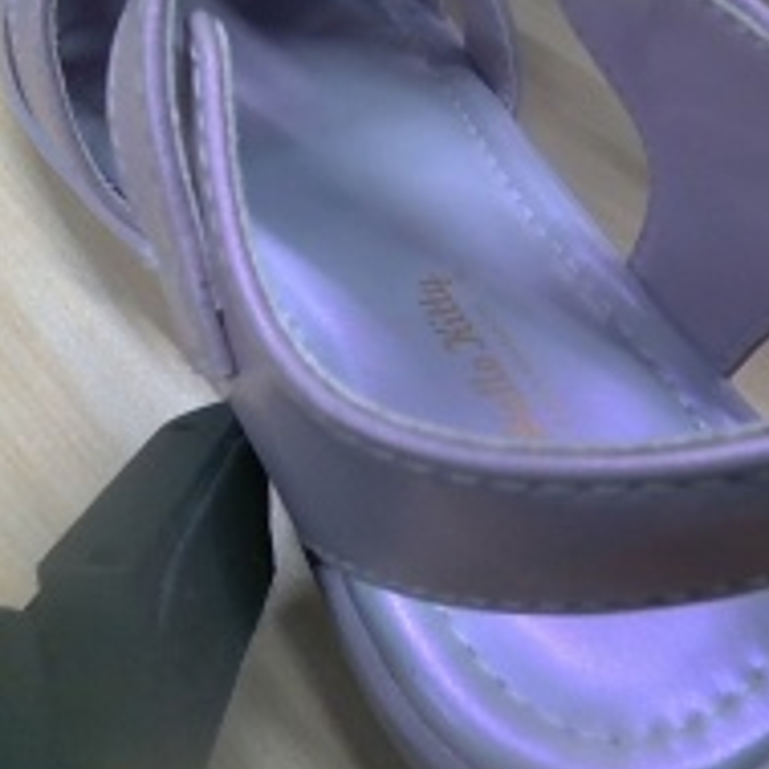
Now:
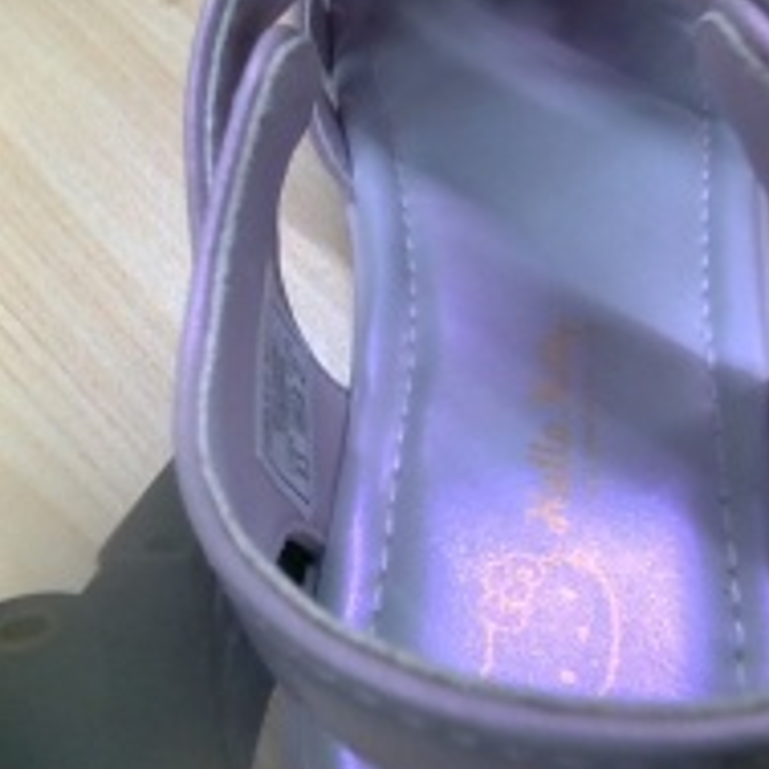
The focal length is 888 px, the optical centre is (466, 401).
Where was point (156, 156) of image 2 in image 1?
[11, 131]
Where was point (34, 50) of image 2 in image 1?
out of view
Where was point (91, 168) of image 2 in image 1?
out of view
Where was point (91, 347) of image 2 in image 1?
out of view
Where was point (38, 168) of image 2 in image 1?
out of view
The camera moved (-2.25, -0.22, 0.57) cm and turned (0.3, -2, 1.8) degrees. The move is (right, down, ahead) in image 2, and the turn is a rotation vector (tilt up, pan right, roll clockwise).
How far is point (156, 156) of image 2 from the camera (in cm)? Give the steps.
In image 1: (11, 131)
Lens distortion: small
Corrected for the turn = (11, 131) rotated by (-0.3, 2, -1.8) degrees = (42, 154)
Parallax in x = 42 - 156 = -114 px
Pixels from centre = 42 - 466 = -424 px
Depth = (focal length · move right - pixels from centre · move ahead) / parallax = (888 · (-2.25) - (-424) · 0.57) / (-114) = (-1998 - (-241.68)) / (-114) = -1756.32 / (-114) = 15.4 cm
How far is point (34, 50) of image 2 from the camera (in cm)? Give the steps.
In image 1: out of view, so can't triangulate
Depth ≈ 16.6 cm
